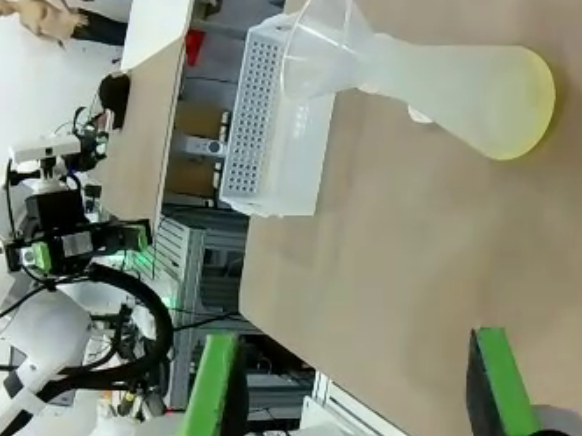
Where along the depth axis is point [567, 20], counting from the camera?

Point [567, 20] sits about 19.5 inches away.

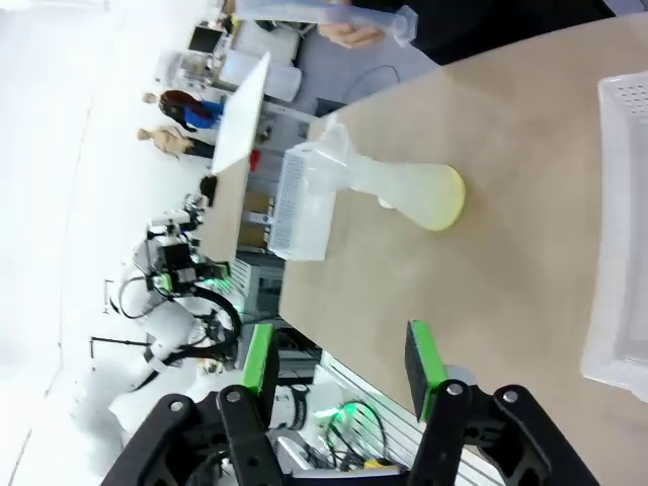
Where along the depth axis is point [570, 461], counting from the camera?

Point [570, 461] sits about 2.6 inches away.

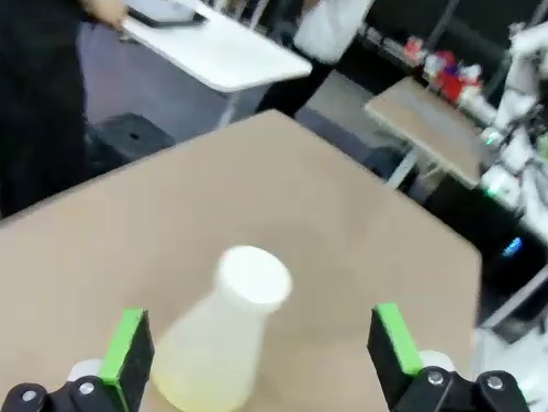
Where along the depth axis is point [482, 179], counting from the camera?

Point [482, 179] sits about 63.9 inches away.

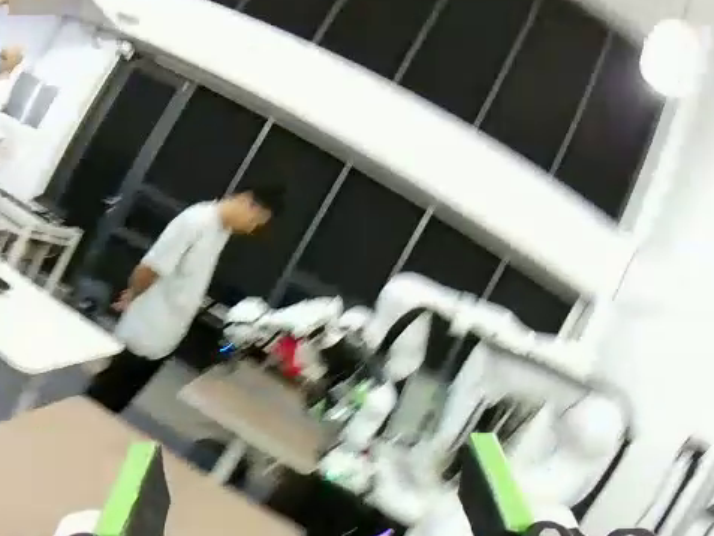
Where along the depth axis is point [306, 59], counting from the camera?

Point [306, 59] sits about 182.2 inches away.

